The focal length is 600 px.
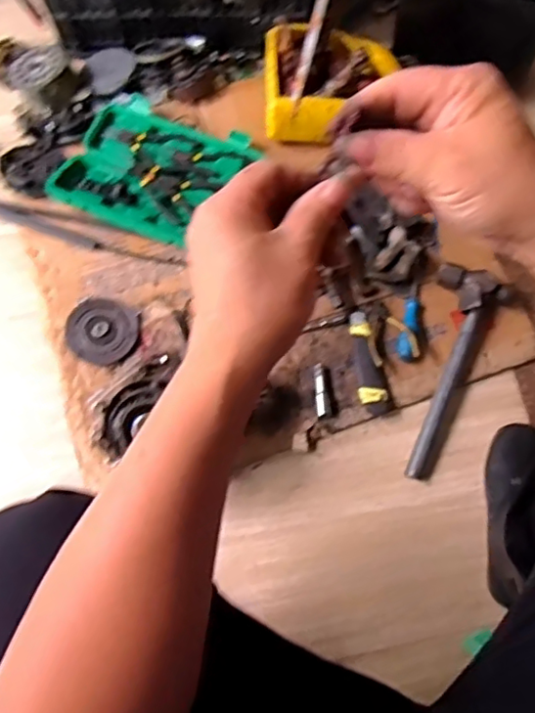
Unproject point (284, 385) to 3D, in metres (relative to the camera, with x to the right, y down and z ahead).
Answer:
(0.024, 0.043, 0.855)

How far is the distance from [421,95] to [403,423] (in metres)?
0.61

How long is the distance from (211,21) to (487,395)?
80.3 cm

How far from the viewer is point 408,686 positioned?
29.17 inches

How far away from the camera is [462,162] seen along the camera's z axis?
11.51 inches

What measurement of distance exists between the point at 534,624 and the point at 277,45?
906 mm

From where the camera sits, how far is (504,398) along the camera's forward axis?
873 mm

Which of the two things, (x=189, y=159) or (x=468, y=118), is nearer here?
(x=468, y=118)

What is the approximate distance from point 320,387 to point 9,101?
748 millimetres

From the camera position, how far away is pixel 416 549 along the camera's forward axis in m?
0.79

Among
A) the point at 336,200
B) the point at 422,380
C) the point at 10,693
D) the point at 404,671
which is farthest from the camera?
the point at 422,380

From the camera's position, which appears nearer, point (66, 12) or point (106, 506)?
point (106, 506)

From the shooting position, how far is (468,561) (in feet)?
2.55

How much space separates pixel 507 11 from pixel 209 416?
0.91 meters

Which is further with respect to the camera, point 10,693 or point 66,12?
point 66,12

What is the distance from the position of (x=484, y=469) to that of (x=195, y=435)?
628 mm

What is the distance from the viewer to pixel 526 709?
1.320ft

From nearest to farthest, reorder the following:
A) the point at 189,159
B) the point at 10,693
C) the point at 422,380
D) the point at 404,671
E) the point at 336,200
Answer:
the point at 10,693 < the point at 336,200 < the point at 404,671 < the point at 422,380 < the point at 189,159

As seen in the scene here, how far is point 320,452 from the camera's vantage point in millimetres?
845

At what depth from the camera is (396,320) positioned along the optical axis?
882 millimetres

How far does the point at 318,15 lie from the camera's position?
784 mm

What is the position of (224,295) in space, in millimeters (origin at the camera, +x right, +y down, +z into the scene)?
(-21, -30, 296)

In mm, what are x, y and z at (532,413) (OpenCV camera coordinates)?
(406, 87, 888)
